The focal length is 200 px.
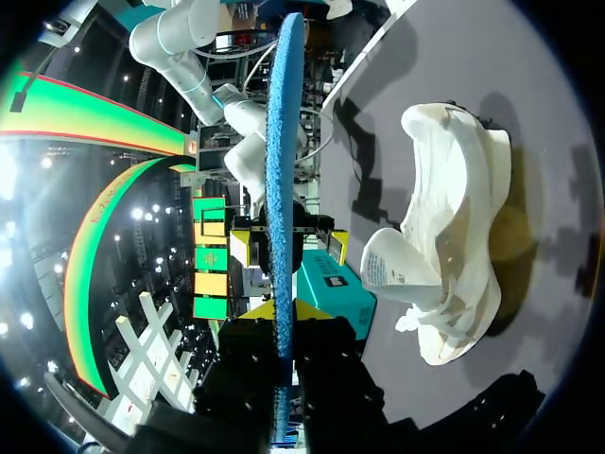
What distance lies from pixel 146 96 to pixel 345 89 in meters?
6.436

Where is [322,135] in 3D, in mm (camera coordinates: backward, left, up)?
(-876, -129, 429)

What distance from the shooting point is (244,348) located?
70 mm

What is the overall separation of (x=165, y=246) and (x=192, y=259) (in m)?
1.269

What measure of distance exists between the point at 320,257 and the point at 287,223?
2.005ft

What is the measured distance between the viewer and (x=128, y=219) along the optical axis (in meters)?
3.930

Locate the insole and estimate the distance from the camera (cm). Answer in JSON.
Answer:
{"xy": [285, 171], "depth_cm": 5.9}

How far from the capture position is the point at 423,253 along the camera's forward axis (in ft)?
0.519

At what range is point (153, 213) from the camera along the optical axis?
502.5 cm

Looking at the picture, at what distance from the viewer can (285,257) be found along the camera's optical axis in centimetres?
6.5

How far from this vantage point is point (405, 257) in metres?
0.154

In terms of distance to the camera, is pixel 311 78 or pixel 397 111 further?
pixel 311 78

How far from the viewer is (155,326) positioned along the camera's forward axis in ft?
13.824

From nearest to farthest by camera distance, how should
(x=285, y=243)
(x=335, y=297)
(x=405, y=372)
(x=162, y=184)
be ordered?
(x=285, y=243) → (x=405, y=372) → (x=335, y=297) → (x=162, y=184)

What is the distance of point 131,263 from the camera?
4097 mm

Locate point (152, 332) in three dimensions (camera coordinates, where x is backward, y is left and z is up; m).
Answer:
(-3.925, 3.977, -2.955)

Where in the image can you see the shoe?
(453, 218)

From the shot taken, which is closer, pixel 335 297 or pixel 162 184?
pixel 335 297

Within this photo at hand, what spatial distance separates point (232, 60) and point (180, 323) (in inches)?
311.05
